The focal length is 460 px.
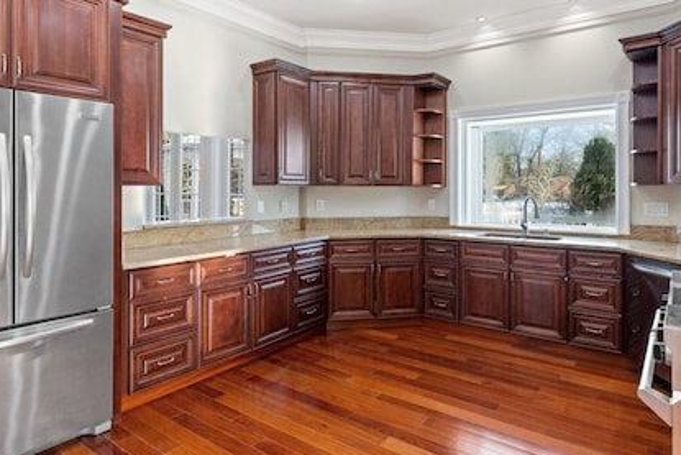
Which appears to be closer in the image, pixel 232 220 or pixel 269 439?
pixel 269 439

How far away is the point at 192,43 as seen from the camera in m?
3.80

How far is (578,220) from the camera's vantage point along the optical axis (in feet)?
13.8

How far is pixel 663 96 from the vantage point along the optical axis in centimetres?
315

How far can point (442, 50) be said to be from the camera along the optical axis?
4652 mm

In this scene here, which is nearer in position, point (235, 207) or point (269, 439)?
point (269, 439)

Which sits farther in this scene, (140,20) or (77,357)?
(140,20)

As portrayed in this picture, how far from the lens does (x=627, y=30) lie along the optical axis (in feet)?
12.0

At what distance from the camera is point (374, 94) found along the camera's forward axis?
14.7 ft

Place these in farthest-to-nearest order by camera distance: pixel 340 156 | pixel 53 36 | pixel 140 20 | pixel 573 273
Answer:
pixel 340 156 → pixel 573 273 → pixel 140 20 → pixel 53 36

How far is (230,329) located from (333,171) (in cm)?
184

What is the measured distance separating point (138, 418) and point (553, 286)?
3.11 meters

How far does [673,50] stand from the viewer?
3060mm

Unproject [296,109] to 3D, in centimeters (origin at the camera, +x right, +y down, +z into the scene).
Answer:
(-41, -114, 431)

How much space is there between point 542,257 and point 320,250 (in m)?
1.91

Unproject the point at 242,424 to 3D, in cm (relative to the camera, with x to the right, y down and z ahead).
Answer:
(-54, 109, 268)

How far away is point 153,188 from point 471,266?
2753mm

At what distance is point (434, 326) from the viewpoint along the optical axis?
4313 millimetres

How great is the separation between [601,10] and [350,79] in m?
2.32

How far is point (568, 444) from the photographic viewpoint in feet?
7.68

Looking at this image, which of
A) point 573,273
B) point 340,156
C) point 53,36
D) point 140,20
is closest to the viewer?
point 53,36

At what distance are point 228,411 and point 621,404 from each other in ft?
7.69

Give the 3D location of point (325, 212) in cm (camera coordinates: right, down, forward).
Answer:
(-14, -17, 487)
